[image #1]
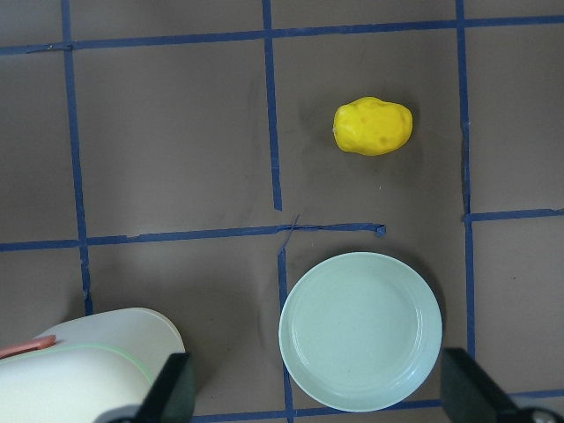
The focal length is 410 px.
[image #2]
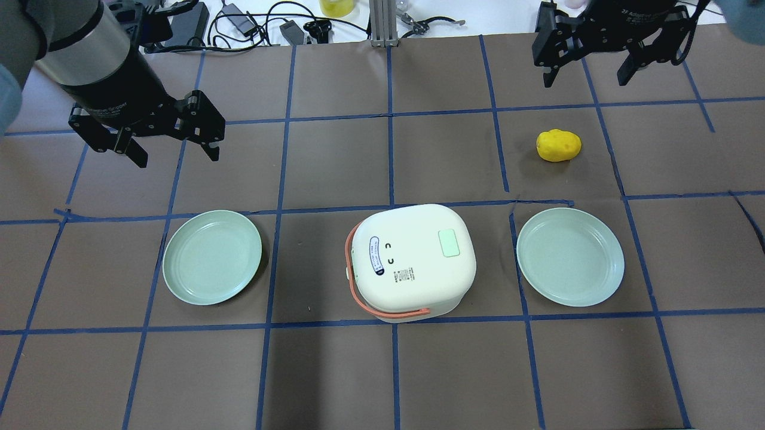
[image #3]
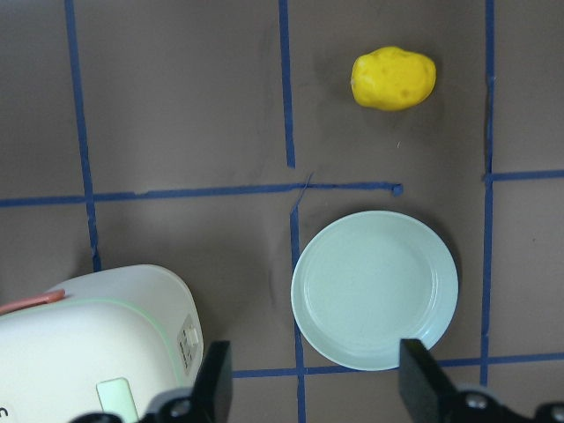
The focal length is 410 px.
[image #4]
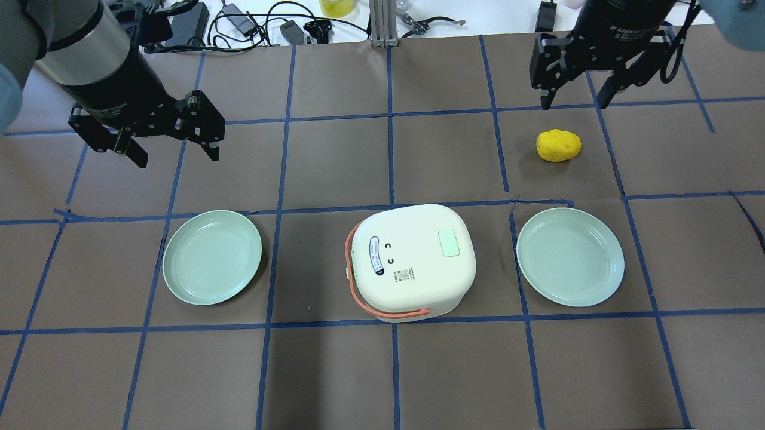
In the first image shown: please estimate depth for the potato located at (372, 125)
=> 45cm.
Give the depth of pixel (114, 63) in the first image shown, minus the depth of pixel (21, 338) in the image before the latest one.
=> 16cm.
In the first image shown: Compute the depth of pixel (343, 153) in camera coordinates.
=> 50cm.
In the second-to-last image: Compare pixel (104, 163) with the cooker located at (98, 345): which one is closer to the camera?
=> The cooker located at (98, 345).
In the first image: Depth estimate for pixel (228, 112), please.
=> 50cm.
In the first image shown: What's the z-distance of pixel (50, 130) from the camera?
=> 50cm.
